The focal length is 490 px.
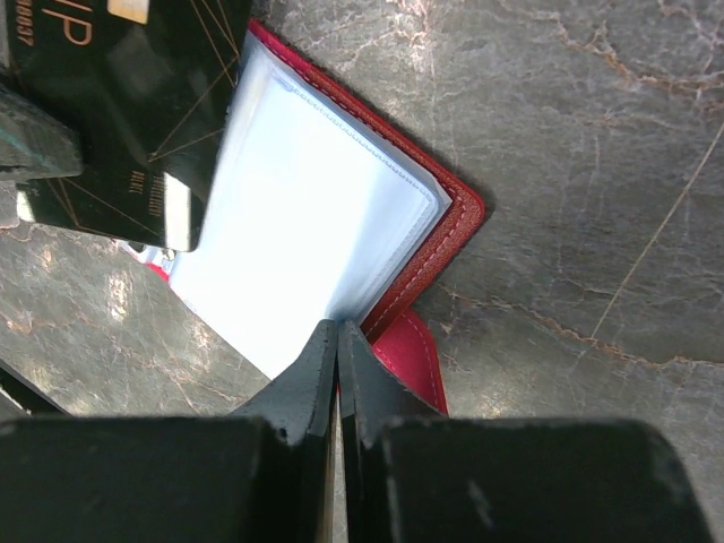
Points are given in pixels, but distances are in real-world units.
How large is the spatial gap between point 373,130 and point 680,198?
2.74 inches

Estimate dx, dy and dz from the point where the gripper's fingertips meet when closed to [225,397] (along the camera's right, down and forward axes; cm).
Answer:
(-5.1, 3.6, 5.7)

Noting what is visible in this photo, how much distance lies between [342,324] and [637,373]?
0.251 feet

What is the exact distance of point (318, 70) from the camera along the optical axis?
0.413 ft

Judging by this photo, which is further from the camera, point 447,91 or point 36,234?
point 36,234

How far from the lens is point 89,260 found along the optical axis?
0.212 meters

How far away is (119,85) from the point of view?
128 mm

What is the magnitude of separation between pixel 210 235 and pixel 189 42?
5.9cm

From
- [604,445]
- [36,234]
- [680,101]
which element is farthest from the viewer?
[36,234]

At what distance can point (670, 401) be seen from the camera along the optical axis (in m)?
0.121

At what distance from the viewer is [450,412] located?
0.503 ft

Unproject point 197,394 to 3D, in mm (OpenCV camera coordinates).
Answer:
(-74, 55, 215)

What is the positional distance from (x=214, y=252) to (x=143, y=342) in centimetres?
8.4

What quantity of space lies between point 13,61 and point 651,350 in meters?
0.172

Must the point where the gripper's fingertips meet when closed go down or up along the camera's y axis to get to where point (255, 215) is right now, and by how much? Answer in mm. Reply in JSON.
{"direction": "up", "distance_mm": 35}

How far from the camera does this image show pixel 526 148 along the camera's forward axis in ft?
0.367

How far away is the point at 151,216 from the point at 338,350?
0.257 ft

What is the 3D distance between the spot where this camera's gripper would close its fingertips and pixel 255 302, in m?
0.033

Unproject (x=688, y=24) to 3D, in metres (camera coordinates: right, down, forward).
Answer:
(0.059, -0.045, 0.091)

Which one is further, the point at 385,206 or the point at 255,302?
the point at 255,302

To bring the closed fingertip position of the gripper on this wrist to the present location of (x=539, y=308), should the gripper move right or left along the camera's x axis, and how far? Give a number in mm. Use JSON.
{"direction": "right", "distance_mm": 52}

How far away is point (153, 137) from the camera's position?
13.7 centimetres

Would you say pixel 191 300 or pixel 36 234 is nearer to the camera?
pixel 191 300

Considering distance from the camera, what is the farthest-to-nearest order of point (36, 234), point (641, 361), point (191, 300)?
1. point (36, 234)
2. point (191, 300)
3. point (641, 361)

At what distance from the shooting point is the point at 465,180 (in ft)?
0.398

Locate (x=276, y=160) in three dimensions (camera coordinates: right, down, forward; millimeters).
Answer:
(-24, -32, 138)

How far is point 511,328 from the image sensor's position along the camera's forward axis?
0.433 ft
